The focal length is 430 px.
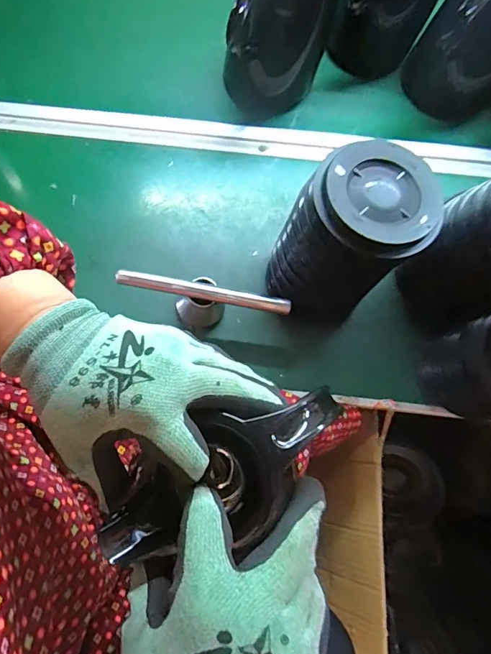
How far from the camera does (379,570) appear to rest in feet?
1.762

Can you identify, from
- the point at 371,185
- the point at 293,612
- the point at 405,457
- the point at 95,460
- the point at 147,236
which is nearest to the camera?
the point at 293,612

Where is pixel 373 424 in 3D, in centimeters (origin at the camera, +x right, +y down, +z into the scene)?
(16.0, 12.9, 58.9)

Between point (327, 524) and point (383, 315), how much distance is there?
295 mm

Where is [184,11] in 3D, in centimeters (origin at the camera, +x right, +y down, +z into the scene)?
(-13.0, -62.5, 87.4)

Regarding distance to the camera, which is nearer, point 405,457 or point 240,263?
point 240,263

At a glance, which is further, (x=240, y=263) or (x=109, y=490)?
(x=240, y=263)

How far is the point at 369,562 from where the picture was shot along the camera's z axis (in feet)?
1.808

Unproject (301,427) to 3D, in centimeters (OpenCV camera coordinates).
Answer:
(2.8, 5.6, 23.9)

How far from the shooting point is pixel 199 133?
2.043 feet

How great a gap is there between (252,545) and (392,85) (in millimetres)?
694

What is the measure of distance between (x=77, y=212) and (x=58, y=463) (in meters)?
0.341

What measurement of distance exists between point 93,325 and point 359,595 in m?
0.505

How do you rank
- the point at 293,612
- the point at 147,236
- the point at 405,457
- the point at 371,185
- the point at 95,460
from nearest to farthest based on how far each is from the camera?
the point at 293,612, the point at 95,460, the point at 371,185, the point at 147,236, the point at 405,457

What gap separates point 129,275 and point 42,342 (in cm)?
26.9

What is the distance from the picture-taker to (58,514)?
1.042 feet

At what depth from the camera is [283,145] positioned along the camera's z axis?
631 millimetres

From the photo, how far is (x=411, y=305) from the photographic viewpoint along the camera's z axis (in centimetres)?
59.2

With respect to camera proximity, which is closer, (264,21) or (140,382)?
(140,382)

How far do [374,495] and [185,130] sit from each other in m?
0.555

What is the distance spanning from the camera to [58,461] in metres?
0.384

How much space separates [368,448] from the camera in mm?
582

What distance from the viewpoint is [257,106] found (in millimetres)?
671
